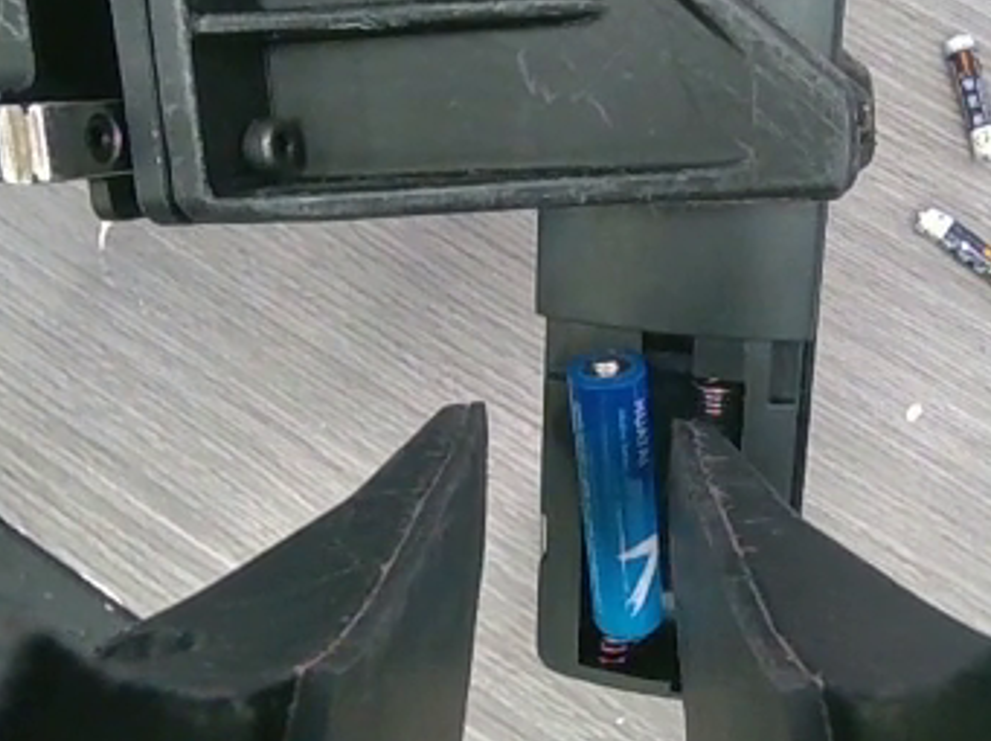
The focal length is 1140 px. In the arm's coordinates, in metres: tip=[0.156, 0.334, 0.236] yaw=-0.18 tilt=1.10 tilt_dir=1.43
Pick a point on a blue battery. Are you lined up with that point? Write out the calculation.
Blue battery: at (611, 425)
Spot straight below the gripper: (574, 446)
Gap right in the picture ~ 0.006 m
Gap up in the picture ~ 0.003 m
Picture right, in the arm's axes = (cos(yaw), sin(yaw)) = (cos(-0.18), sin(-0.18)) = (0.984, -0.179)
Picture up, in the arm's axes = (-sin(yaw), cos(yaw)) = (0.179, 0.984)
Move = gap right * picture right + gap up * picture up = 0.006 * (0.984, -0.179) + 0.003 * (0.179, 0.984) = (0.006, 0.002) m
Target = tip + move = (0.156, 0.334) + (0.006, 0.002) = (0.162, 0.336) m
Length of the move = sqrt(0.006**2 + 0.002**2) = 0.006 m
Lined up (within 0.02 m)? 0.006 < 0.02, so yes
